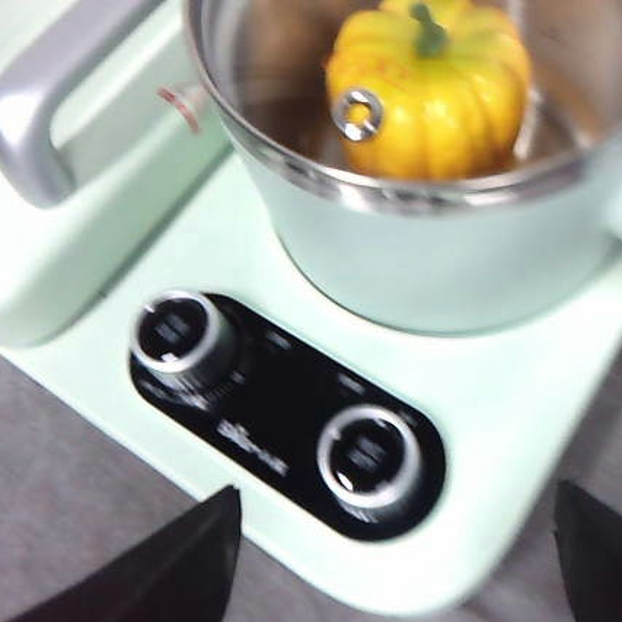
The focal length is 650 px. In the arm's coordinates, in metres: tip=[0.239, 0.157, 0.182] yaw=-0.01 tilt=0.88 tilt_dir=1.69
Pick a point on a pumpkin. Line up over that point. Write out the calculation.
Pumpkin: pixel (430, 89)
Spot straight below the gripper: (443, 589)
Error right in the picture ≈ 0.004 m
Error up in the picture ≈ 0.152 m
Picture right, in the arm's axes = (cos(yaw), sin(yaw)) = (cos(-0.01), sin(-0.01)) = (1.000, -0.010)
Picture up, in the arm's axes = (-sin(yaw), cos(yaw)) = (0.010, 1.000)
Move = error right × picture right + error up × picture up = 0.004 × (1.000, -0.010) + 0.152 × (0.010, 1.000) = (0.006, 0.152) m
New position = tip + move = (0.239, 0.157) + (0.006, 0.152) = (0.245, 0.309) m
Distance to move = √(0.006² + 0.152²) = 0.152 m
Already lined up (within 0.02 m)? 0.152 ≥ 0.02, so no
